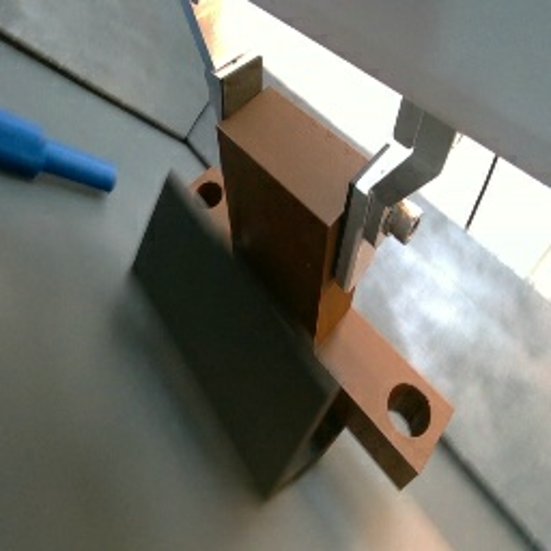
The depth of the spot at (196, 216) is 16.4 cm.
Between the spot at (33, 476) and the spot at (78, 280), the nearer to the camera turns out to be the spot at (33, 476).
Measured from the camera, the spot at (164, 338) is 16.4 cm away.
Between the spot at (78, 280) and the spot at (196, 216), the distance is 5.9 cm.
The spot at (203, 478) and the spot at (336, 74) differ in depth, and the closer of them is the spot at (203, 478).
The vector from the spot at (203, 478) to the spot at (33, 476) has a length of 5.3 cm.
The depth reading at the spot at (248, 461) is 13.9 cm.
